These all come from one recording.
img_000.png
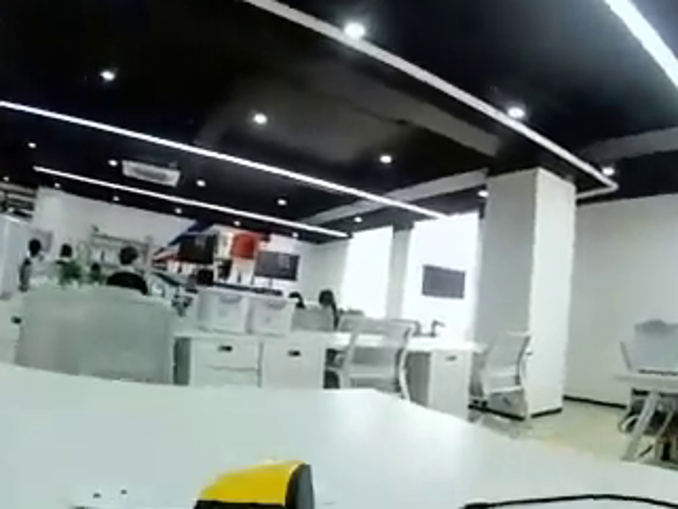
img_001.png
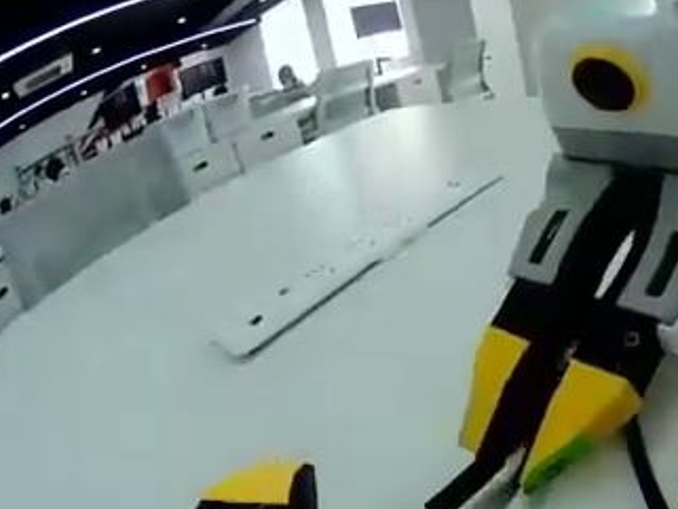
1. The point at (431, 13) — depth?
Close to 3.85 m.
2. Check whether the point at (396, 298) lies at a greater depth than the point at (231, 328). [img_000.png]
yes
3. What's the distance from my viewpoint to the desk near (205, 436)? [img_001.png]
The depth is 0.22 m.
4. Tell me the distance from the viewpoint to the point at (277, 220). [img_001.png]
It's about 0.51 m away.
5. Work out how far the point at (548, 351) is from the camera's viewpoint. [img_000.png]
Maybe 3.97 m.
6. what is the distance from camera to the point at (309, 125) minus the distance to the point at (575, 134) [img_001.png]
About 2.44 m.
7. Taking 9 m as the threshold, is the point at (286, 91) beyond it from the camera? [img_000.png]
no
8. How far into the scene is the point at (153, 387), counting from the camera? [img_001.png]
About 0.28 m from the camera.
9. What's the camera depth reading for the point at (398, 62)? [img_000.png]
Maybe 2.91 m.
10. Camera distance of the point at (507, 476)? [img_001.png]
It's 0.14 m away.
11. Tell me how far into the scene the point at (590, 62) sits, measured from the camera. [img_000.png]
Roughly 2.69 m from the viewpoint.
